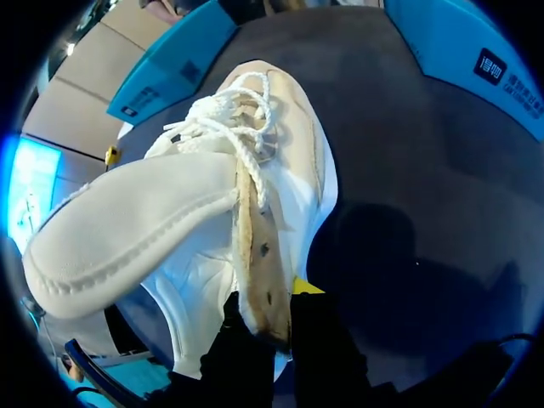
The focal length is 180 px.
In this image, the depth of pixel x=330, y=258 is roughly 15.8cm.
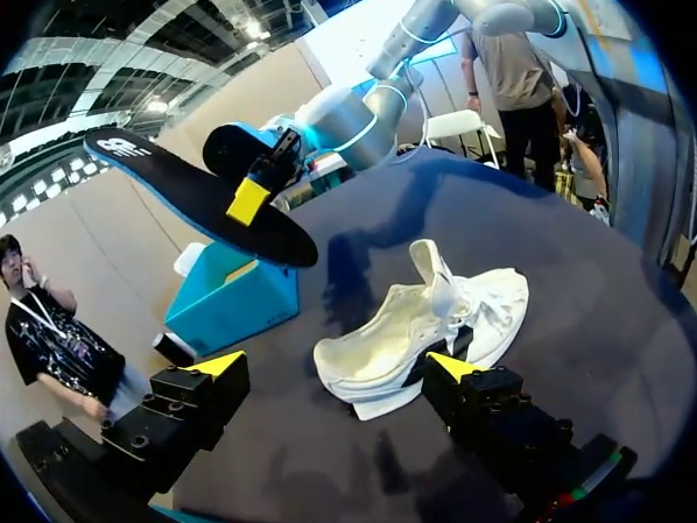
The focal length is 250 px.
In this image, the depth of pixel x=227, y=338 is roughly 49.1cm.
